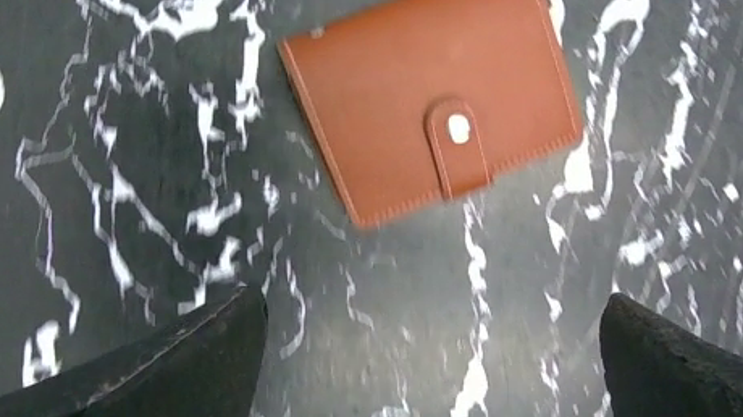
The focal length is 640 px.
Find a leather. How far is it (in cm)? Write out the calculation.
Position in the image: (465, 46)
Edge pixels: (315, 139), (559, 48)
Size in the image = sqrt((559 - 315)^2 + (139 - 48)^2) = 260 px
Actual size: about 10.5 cm
Depth = focal length * actual size / size in the image = 640 * 10.5 / 260 = 25.8 cm
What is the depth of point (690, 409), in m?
0.096
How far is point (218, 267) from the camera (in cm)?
25.7
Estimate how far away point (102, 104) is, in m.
0.239
